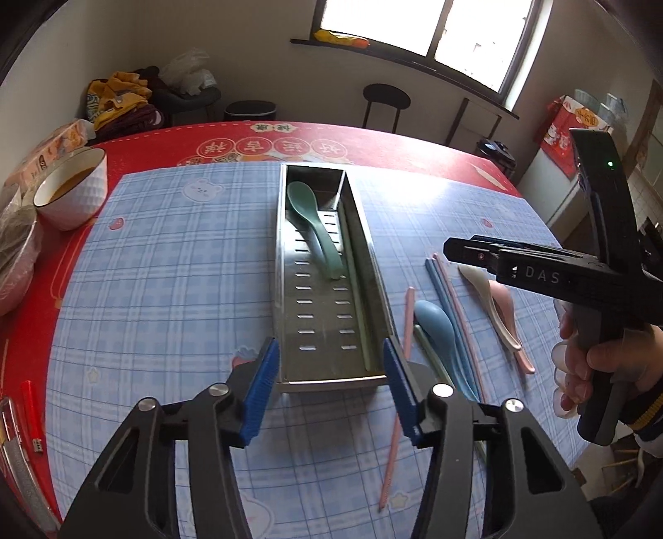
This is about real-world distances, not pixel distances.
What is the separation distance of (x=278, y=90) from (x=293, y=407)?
4.188 feet

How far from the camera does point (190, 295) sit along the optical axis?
224mm

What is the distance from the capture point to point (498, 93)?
45.18 inches

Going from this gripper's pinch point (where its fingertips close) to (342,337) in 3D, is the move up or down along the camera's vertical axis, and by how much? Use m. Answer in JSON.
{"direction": "down", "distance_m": 0.022}

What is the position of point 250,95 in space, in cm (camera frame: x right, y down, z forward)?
(-37.4, -85.6, 95.4)

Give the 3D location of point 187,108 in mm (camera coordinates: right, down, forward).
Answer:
(-537, -633, 697)

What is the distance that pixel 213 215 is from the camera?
11.52 inches

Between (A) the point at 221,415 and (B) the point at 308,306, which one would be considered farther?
(B) the point at 308,306

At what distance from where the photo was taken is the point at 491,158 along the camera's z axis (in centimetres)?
109.8

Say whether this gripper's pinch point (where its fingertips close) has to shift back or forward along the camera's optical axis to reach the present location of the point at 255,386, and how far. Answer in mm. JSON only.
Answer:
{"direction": "back", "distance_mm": 52}

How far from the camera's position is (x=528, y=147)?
1.395 meters

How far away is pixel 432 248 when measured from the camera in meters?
0.332

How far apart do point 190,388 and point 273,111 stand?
42.69 inches

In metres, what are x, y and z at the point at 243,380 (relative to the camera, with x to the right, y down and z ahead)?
(-0.030, 0.036, 0.080)

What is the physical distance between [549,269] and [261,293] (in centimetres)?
23.3

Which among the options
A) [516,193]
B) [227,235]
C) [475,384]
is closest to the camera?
[475,384]

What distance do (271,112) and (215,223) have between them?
34.69 inches

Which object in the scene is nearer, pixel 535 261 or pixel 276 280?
pixel 535 261

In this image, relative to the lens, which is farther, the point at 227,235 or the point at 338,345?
the point at 227,235

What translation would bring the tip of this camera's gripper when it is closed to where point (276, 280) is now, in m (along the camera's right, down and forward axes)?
(-0.043, -0.031, 0.077)

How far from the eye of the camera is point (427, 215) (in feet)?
1.243

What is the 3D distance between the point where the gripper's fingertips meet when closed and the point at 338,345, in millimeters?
100

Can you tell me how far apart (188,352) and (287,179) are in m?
0.251

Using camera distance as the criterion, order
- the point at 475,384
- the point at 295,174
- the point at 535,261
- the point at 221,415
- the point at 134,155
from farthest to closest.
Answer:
the point at 134,155 → the point at 295,174 → the point at 475,384 → the point at 535,261 → the point at 221,415

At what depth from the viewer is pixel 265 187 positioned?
34.4cm

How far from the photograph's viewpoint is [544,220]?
1.334 meters

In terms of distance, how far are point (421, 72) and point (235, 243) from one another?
1387 mm
